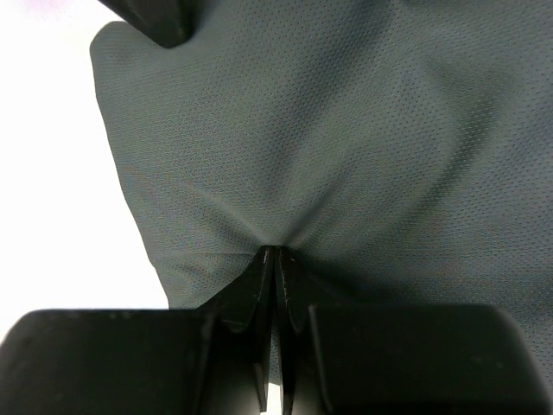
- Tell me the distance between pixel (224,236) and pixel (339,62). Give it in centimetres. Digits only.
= 7.6
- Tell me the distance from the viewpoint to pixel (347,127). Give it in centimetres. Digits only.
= 10.9
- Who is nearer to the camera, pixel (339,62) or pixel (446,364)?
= pixel (446,364)
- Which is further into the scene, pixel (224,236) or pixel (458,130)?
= pixel (224,236)
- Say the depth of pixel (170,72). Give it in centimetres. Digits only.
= 12.0
